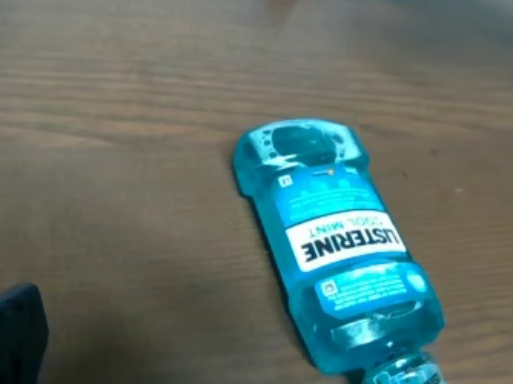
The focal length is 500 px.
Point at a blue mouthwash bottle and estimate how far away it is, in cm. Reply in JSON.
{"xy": [366, 314], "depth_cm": 20.9}
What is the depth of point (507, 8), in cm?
56.7
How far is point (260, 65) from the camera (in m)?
0.386
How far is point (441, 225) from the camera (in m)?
0.306
